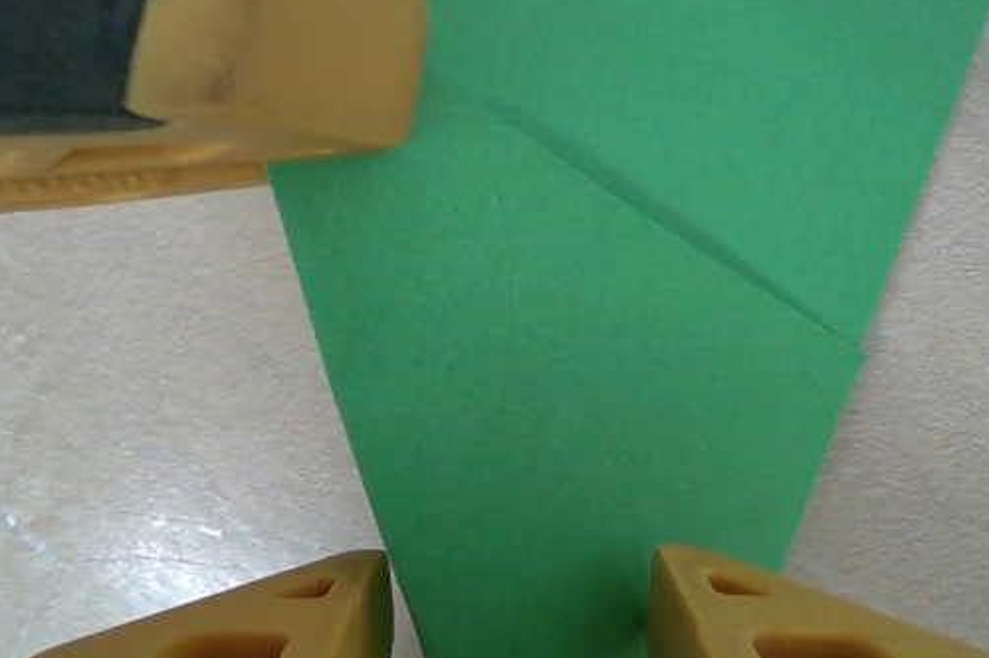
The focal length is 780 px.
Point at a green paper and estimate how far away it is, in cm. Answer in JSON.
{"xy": [571, 395], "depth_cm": 10.6}
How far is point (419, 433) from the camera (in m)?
0.106
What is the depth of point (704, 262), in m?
0.110
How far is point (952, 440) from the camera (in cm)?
10.8
